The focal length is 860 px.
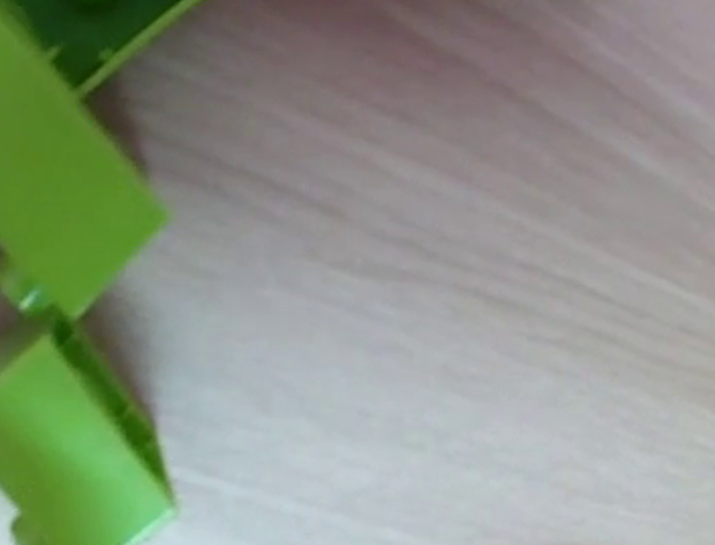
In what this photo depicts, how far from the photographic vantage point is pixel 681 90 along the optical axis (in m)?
0.168

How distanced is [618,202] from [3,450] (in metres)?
0.124

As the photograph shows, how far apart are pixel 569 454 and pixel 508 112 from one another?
7.2cm

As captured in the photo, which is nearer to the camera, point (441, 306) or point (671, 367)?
point (441, 306)

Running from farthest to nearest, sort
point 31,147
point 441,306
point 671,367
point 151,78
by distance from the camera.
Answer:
point 671,367
point 441,306
point 151,78
point 31,147

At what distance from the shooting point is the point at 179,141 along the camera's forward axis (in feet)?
0.452

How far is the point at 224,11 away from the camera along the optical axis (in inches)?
5.37

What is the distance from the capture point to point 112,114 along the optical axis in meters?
0.133

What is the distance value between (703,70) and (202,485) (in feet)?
0.432

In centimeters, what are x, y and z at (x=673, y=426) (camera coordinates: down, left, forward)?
(3.4, -7.1, 18.3)

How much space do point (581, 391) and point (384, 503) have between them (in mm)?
47

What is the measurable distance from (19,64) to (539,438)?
0.124 metres

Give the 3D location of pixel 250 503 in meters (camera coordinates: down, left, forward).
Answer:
(0.041, 0.020, 0.152)

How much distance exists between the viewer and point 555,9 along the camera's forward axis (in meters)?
0.155

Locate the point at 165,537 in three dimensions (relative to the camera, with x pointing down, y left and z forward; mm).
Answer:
(47, 36, 148)

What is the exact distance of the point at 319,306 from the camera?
0.151 meters

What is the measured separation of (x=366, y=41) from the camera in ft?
0.476

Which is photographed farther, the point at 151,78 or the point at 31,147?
the point at 151,78

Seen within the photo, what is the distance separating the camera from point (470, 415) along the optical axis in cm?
16.4

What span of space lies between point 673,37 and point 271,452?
11.5 centimetres

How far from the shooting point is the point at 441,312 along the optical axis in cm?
15.9

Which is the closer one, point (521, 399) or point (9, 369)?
point (9, 369)

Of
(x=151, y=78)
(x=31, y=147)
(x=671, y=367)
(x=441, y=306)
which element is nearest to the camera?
(x=31, y=147)
